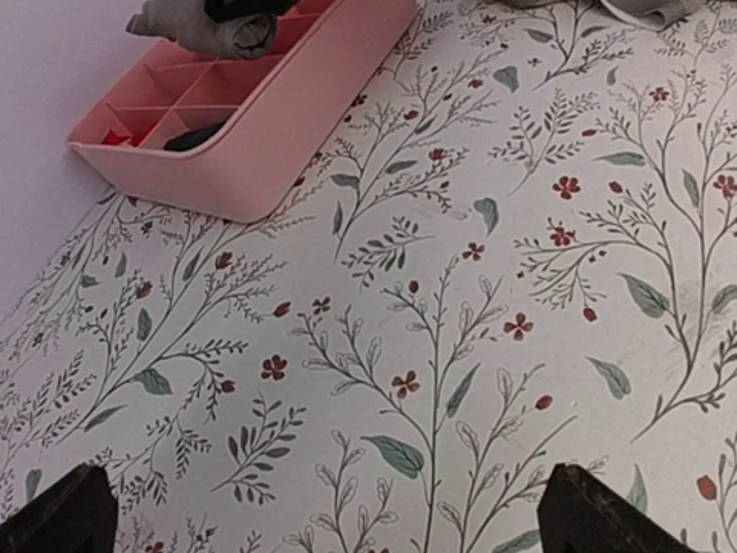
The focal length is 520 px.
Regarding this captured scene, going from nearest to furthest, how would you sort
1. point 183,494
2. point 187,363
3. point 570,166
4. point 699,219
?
point 699,219
point 183,494
point 570,166
point 187,363

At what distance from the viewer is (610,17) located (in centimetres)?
36.1

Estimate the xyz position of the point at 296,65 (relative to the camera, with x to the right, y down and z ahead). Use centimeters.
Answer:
(-4.8, -14.3, 33.1)

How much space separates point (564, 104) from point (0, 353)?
52.4 centimetres

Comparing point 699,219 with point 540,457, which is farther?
point 699,219

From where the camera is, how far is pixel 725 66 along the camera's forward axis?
0.289 meters

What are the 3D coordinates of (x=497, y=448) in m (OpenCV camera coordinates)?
(0.058, 0.077, 0.222)

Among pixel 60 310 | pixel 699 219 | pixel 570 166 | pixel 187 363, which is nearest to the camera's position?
pixel 699 219

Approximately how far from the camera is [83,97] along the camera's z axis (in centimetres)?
44.2

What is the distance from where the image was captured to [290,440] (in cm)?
26.0

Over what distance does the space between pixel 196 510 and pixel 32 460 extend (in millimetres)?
165

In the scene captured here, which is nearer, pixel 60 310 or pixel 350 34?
pixel 350 34

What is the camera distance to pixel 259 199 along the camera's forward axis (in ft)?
1.142

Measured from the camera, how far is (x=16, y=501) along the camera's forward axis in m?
0.297

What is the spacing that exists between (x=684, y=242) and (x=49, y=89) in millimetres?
525

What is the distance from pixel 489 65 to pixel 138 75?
337 millimetres

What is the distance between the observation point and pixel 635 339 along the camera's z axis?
0.224 m

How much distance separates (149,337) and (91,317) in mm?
82

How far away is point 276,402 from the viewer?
27.7cm

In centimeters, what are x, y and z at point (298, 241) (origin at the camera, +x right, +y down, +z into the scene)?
(-4.7, -2.3, 34.3)

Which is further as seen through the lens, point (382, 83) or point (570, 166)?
point (382, 83)

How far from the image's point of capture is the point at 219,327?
1.060 feet

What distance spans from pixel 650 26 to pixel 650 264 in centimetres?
22.3
